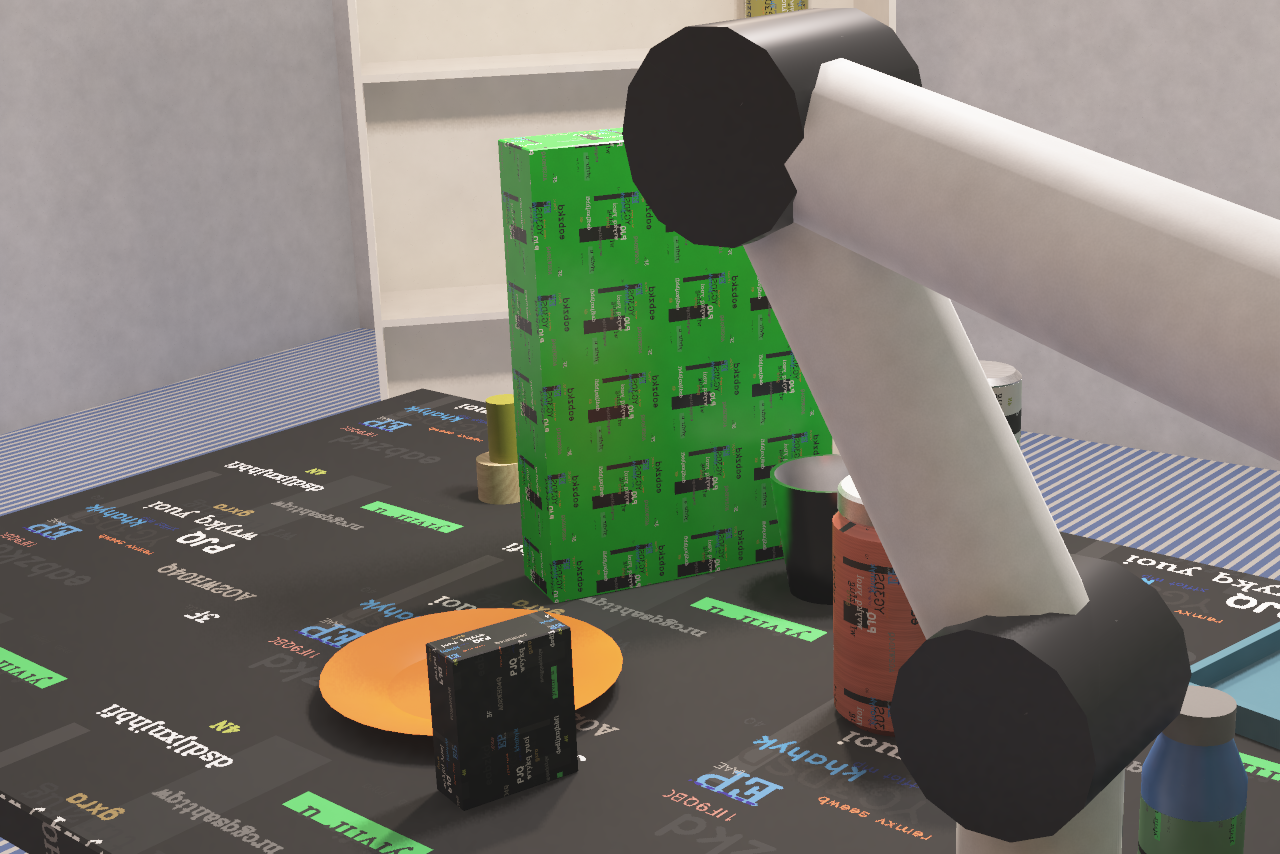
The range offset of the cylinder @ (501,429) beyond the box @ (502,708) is 43.3 cm.
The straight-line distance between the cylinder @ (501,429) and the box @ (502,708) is 45.6 cm.
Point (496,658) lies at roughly 88.7 cm from the camera.
